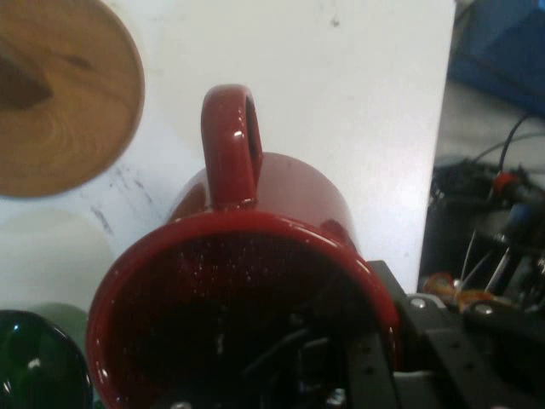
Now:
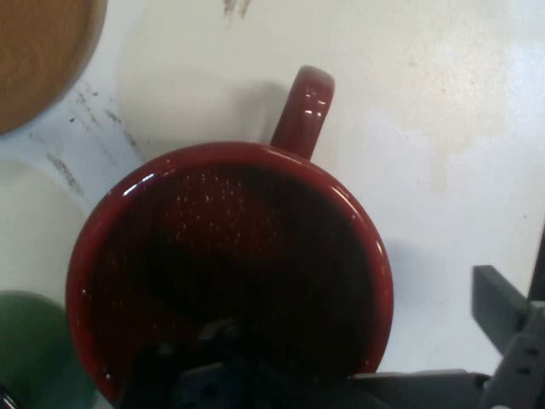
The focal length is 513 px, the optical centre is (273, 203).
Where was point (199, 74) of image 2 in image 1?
[197, 159]
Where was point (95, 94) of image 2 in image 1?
[128, 169]
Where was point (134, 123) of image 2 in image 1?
[152, 188]
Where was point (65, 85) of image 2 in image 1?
[110, 162]
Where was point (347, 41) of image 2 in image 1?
[290, 143]
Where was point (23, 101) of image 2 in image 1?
[81, 171]
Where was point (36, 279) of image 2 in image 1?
[71, 294]
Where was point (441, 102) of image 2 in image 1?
[350, 182]
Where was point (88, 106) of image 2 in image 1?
[122, 176]
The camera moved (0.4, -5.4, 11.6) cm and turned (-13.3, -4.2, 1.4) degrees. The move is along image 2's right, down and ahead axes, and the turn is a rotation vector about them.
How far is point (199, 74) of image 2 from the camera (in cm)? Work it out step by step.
Match in image 1: (197, 159)
Lens distortion: small
Without the rotation = (197, 159) rotated by (13.3, 4.2, -1.4) degrees = (230, 37)
Parallax in y = 37 − 74 = -37 px
Pixels from centre = 37 − 203 = -166 px
Depth = (focal length × move down − pixels from centre × move ahead) / parallax = (513 × (-5.4) − (-166) × 11.6) / (-37) = (-2770.2 − (-1925.6)) / (-37) = -844.6 / (-37) = 22.8 cm
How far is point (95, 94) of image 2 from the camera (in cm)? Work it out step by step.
Match in image 1: (128, 169)
Lens distortion: small
Without the rotation = (128, 169) rotated by (13.3, 4.2, -1.4) degrees = (160, 50)
Parallax in x = 160 − 95 = 65 px
Pixels from centre = 160 − 273 = -113 px
Depth = (focal length × move right − pixels from centre × move ahead) / parallax = (513 × 0.4 − (-113) × 11.6) / 65 = (205.2 − (-1310.8)) / 65 = 1516 / 65 = 23.3 cm
